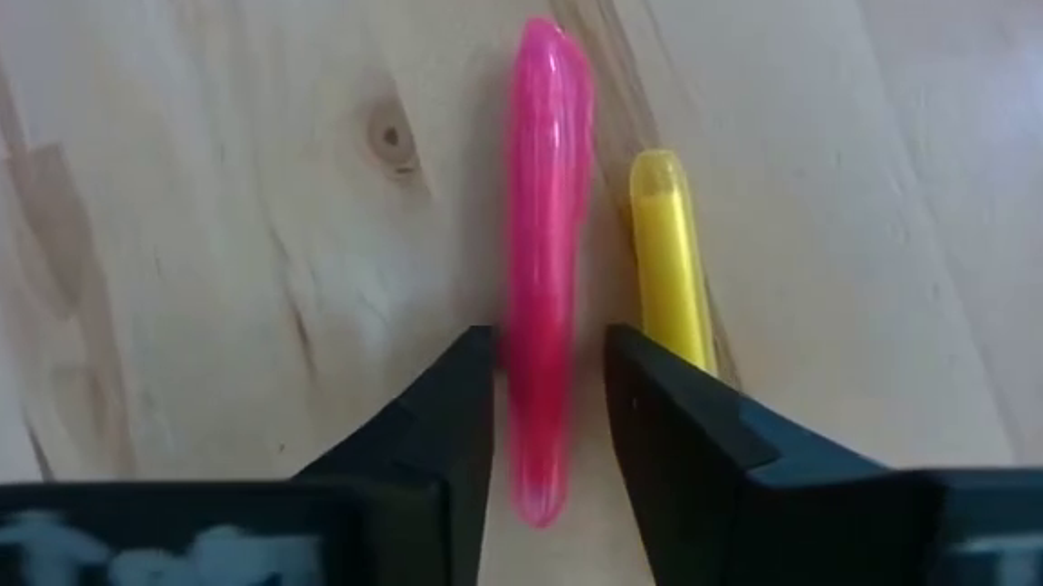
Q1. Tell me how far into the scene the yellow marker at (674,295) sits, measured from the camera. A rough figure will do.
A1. Relative to the camera, the yellow marker at (674,295) sits at a depth of 96 millimeters.

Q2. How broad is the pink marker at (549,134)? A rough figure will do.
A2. From the image, the width of the pink marker at (549,134) is estimated at 11 millimeters.

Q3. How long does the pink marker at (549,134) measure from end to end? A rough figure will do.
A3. Based on the photo, the length of the pink marker at (549,134) is estimated at 84 millimeters.

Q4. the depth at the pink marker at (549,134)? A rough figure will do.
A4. The pink marker at (549,134) sits 97 millimeters from the camera.

